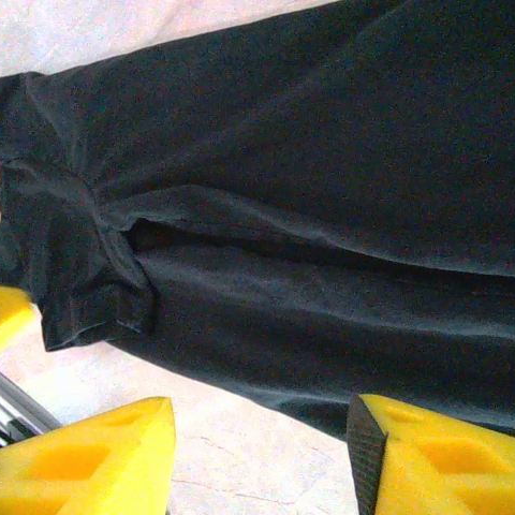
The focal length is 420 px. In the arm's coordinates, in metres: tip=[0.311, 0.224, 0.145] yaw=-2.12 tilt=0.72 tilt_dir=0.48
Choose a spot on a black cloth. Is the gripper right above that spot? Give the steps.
Black cloth: pixel (310, 208)
Going straight down, the gripper lands at: (425, 308)
Offset right in the image ≈ -0.060 m
Offset up in the image ≈ 0.045 m
Image right, in the arm's axes = (cos(yaw), sin(yaw)) = (cos(-2.12), sin(-2.12)) = (-0.522, -0.853)
Image up, in the arm's axes = (-sin(yaw), cos(yaw)) = (0.853, -0.522)
Move = offset right · image right + offset up · image up = -0.060 · (-0.522, -0.853) + 0.045 · (0.853, -0.522) = (0.070, 0.028) m
Target = tip + move = (0.311, 0.224) + (0.070, 0.028) = (0.381, 0.252) m
Distance to move = √(0.070² + 0.028²) = 0.075 m
Lined up (within 0.02 m)? 0.075 ≥ 0.02, so no
